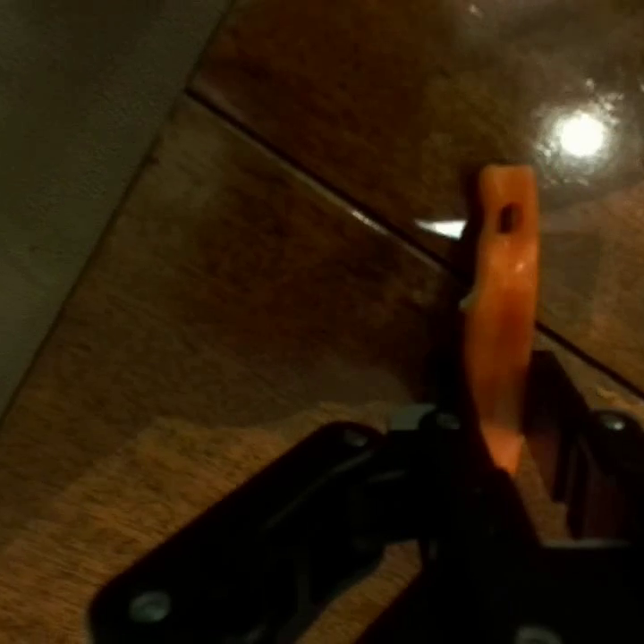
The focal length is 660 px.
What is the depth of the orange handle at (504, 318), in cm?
15.8
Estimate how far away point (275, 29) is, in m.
0.134
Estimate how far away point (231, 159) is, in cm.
14.2
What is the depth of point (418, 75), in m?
0.142
